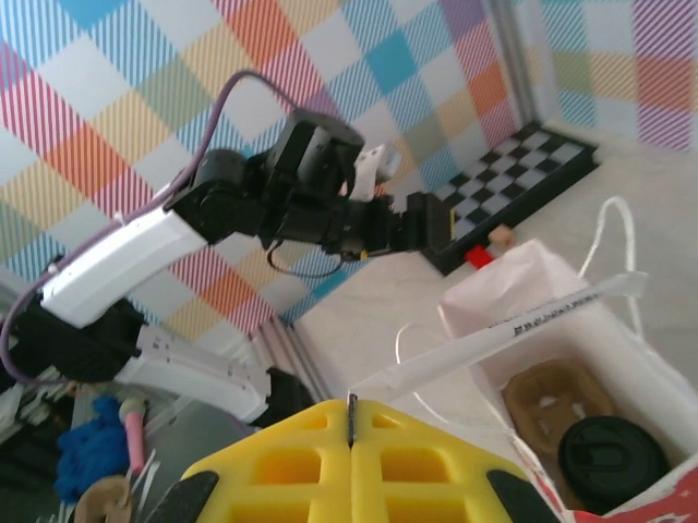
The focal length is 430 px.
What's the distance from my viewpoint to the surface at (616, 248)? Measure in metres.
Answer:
~0.656 metres
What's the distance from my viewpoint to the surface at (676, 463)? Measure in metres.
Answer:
~0.385 metres
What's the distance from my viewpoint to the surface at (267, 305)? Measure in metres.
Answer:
~0.935 metres
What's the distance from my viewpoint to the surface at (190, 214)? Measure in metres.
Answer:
~0.374 metres
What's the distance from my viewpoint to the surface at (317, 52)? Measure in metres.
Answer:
~0.729 metres
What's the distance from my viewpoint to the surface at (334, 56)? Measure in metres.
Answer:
~0.743 metres
